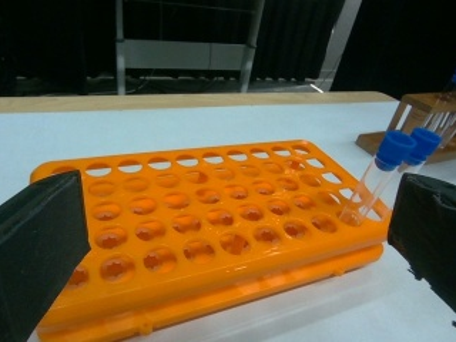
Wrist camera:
Is the test tube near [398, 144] lost if only the right half of the frame is kept? -> No.
If a hook dragged the test tube horizontally until it reached the nearer side edge of the picture, would it move right or left? -> Right.
